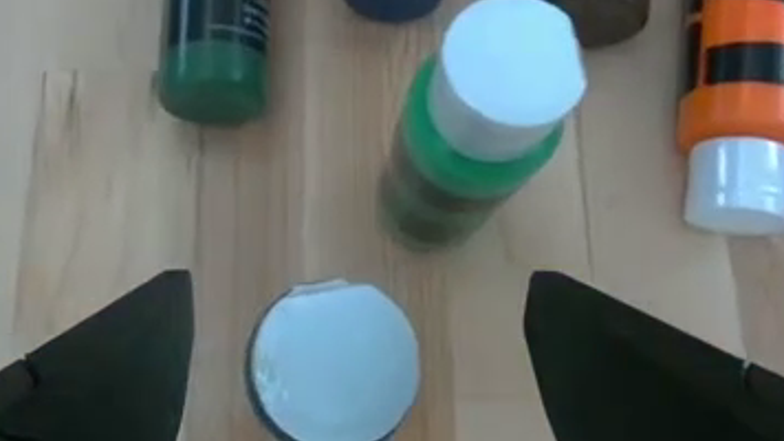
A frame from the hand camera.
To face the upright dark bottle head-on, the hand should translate 0.007m left and 0.013m down.
